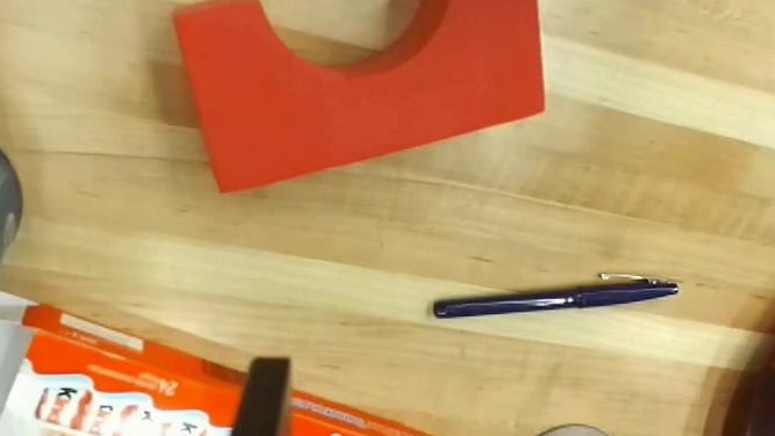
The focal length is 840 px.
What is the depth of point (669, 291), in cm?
47.5
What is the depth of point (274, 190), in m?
0.40
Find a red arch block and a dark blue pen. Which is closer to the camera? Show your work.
Red arch block: pixel (301, 117), depth ≈ 35.1 cm
Dark blue pen: pixel (638, 290), depth ≈ 47.0 cm
Compare the depths: 35.1 < 47.0
Answer: red arch block
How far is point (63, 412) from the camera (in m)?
0.39
